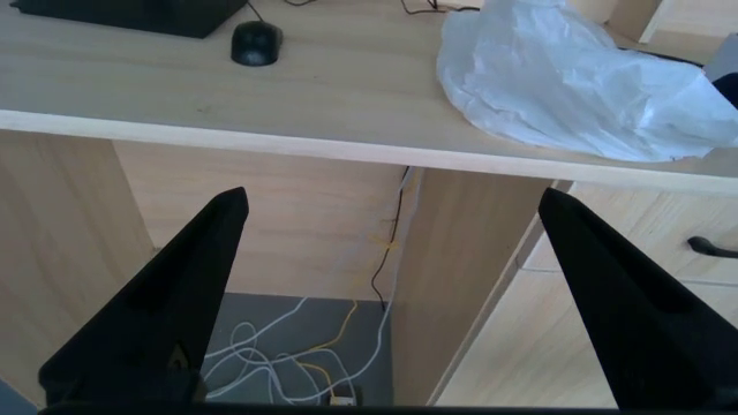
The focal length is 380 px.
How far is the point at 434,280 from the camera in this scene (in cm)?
77.2

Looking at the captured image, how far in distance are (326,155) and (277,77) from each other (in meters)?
0.131

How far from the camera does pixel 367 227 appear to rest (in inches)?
40.85

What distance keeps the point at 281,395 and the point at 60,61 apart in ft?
3.097

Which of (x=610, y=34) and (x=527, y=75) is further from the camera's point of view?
(x=610, y=34)

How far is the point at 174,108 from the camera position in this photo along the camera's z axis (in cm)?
33.3

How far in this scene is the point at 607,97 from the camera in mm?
279

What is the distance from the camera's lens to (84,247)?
792 millimetres

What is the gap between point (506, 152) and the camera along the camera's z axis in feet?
1.110

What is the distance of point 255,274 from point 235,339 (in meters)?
0.197

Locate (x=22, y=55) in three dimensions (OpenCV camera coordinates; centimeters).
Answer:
(-33.9, -15.7, 37.3)

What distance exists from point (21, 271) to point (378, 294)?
87.2 cm

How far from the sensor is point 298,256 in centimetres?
111.7

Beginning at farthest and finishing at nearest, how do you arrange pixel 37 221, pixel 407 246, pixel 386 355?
pixel 386 355, pixel 407 246, pixel 37 221

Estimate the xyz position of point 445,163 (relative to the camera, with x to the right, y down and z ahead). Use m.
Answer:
(0.069, -0.046, 0.334)

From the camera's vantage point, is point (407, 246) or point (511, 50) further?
point (407, 246)

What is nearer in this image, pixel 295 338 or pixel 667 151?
pixel 667 151

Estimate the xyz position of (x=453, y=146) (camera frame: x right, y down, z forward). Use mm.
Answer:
(76, -60, 334)

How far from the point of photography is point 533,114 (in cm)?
34.9

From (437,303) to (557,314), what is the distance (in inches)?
10.20

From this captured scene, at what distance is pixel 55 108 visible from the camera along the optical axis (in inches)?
12.28

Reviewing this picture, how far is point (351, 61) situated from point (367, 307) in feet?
3.017

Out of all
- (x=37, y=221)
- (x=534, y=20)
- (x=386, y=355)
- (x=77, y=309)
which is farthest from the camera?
(x=386, y=355)
